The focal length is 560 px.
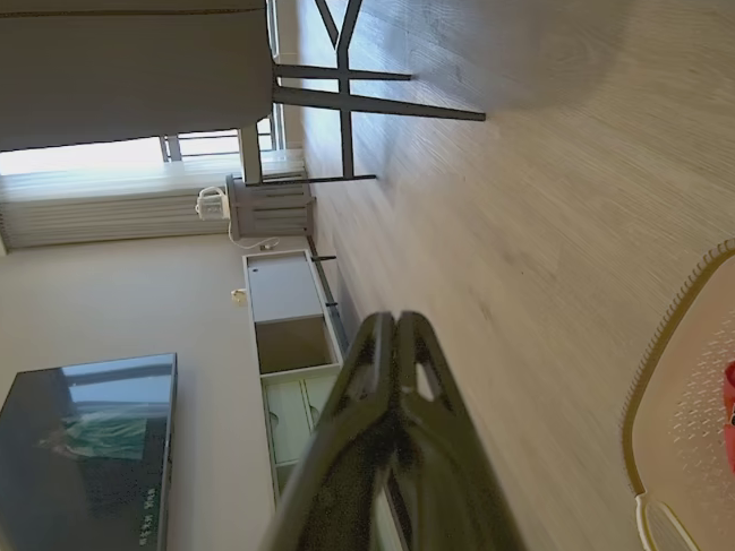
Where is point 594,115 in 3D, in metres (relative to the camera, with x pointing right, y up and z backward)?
(0.311, 0.219, -0.739)

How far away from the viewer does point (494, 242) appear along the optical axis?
1.110 meters

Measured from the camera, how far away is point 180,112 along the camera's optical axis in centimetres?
92.1

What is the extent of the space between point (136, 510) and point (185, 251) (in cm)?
176.0

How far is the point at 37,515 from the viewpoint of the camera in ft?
6.985

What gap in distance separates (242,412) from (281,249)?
1018 mm

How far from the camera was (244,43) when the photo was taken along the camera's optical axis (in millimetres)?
907

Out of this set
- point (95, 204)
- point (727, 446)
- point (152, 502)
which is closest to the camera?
point (727, 446)

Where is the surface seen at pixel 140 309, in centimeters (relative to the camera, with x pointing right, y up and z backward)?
(-122.9, -17.9, -311.7)

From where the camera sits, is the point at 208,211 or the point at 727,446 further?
the point at 208,211

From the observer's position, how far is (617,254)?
730 millimetres

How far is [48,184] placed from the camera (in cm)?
338.9

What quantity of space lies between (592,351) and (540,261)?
18.4 centimetres

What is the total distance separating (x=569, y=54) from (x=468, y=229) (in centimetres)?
50.9

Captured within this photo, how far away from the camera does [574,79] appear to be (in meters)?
0.771

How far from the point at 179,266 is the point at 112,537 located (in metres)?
1.700

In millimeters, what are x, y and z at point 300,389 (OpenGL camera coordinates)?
(-257, -441, -2230)

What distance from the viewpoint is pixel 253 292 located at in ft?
8.875

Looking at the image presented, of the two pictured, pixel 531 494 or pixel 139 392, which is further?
pixel 139 392

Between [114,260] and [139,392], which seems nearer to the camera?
[139,392]

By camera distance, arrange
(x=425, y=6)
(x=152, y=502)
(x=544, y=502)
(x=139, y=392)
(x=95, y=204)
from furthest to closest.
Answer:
(x=95, y=204) → (x=139, y=392) → (x=152, y=502) → (x=425, y=6) → (x=544, y=502)

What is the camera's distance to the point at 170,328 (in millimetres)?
2987

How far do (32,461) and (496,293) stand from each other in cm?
210.8
